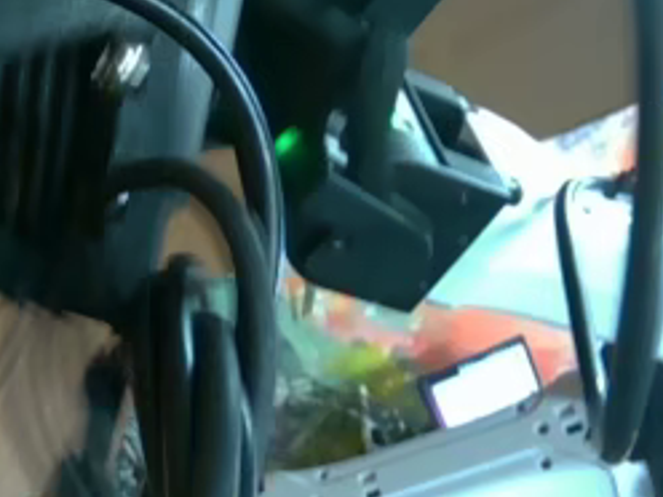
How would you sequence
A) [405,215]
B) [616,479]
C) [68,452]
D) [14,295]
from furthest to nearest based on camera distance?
[68,452] → [616,479] → [405,215] → [14,295]

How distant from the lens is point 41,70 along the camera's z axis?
0.122 m

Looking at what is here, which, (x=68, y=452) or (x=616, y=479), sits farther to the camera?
(x=68, y=452)

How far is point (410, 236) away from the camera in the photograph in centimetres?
27.2

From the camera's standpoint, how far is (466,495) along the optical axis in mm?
442

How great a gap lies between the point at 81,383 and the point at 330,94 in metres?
0.518

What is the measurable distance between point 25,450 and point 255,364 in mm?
533

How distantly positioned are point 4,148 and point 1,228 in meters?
0.012

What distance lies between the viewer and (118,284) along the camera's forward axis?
5.50 inches

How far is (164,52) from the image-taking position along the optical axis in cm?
13.3

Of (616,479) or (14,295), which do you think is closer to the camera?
(14,295)

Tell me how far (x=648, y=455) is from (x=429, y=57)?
555 mm

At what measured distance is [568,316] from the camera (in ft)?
1.157

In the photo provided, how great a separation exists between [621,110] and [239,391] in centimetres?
90.9

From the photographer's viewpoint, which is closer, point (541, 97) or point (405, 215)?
point (405, 215)

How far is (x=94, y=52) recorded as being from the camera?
0.418 feet

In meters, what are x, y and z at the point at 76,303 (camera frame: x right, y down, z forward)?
(-0.042, 0.009, 0.136)

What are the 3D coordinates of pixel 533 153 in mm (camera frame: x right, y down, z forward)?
(69, -33, 324)

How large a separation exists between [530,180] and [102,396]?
0.523m

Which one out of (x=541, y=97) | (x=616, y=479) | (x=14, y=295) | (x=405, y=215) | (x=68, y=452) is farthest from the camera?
(x=541, y=97)

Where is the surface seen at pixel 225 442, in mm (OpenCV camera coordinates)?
(-10, 18, 81)

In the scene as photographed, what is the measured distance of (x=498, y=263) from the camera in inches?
12.33

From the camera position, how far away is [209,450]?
0.080 m
